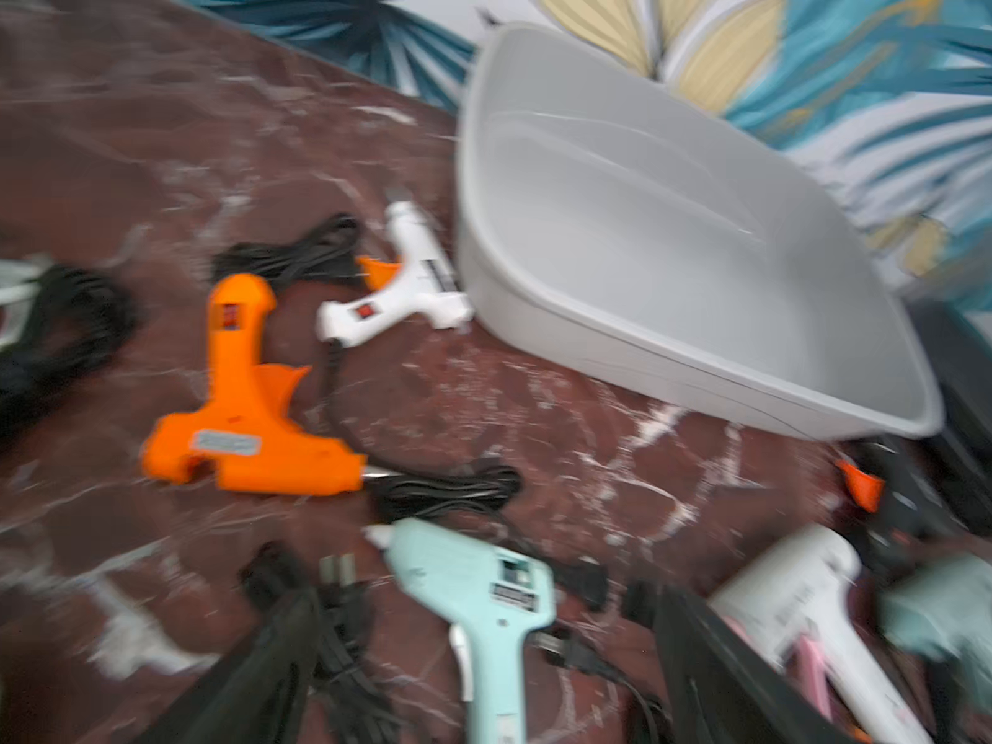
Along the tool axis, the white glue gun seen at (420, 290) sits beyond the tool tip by 22.9 cm.
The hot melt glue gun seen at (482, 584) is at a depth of 22.9 cm.
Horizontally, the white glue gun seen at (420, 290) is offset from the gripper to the left.
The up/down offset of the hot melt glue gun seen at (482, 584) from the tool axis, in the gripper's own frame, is 11.4 cm down.
